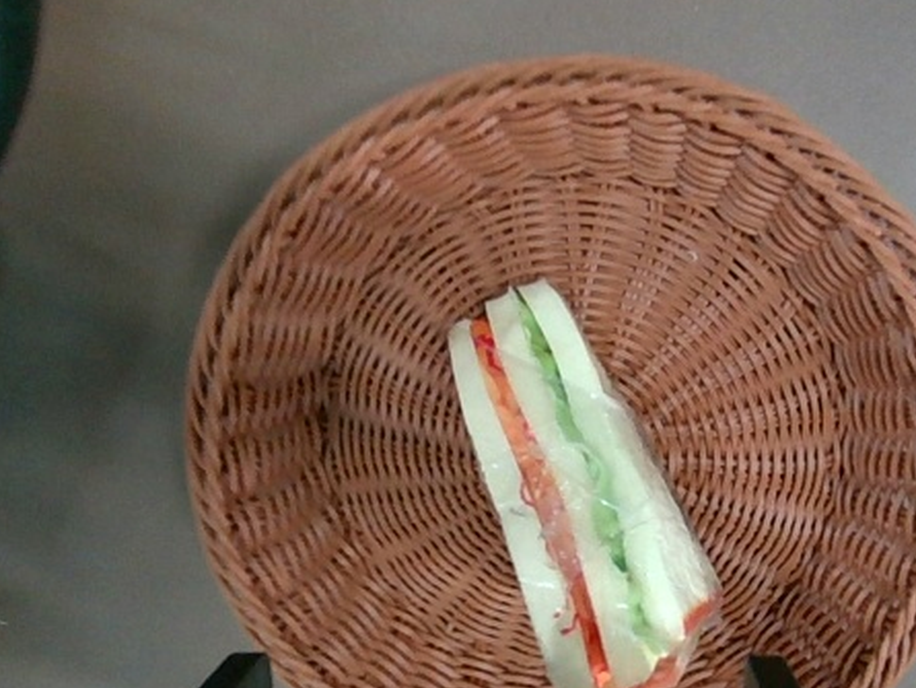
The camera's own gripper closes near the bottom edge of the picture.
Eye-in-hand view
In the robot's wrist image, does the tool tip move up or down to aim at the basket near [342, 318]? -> Up.
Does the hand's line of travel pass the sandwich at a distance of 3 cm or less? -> Yep.
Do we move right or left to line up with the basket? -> Left.
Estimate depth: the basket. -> 32.7 cm.
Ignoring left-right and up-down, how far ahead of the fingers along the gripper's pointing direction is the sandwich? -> 9.1 cm.
